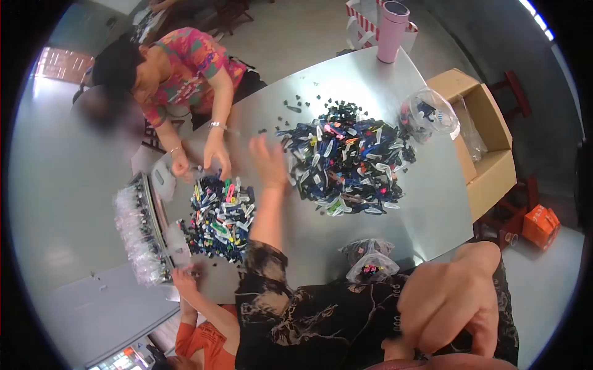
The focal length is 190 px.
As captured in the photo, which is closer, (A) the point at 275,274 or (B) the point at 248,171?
(A) the point at 275,274

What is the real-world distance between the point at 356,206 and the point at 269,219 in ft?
0.76

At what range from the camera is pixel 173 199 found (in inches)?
26.36

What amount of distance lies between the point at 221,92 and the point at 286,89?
0.22 metres

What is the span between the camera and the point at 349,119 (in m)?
0.48

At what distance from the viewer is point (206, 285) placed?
617 mm

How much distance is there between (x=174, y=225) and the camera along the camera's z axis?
0.68 m

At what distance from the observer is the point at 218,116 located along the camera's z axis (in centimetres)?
54.6

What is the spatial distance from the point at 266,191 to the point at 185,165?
11.76 inches

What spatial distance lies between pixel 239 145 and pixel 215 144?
0.354 feet

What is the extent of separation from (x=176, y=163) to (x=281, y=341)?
0.58m

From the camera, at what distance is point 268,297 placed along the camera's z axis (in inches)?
11.48

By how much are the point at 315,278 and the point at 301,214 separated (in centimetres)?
22.2

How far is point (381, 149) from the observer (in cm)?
45.9

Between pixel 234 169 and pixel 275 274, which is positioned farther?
pixel 234 169

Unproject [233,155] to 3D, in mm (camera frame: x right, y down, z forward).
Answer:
(-235, -109, 627)

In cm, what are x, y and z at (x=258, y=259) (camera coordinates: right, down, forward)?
(-9.0, 15.1, 37.1)

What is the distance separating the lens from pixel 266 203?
0.46m

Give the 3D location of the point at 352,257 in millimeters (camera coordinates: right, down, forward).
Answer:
(134, 183, 461)

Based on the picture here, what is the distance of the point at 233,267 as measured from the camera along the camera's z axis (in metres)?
0.63
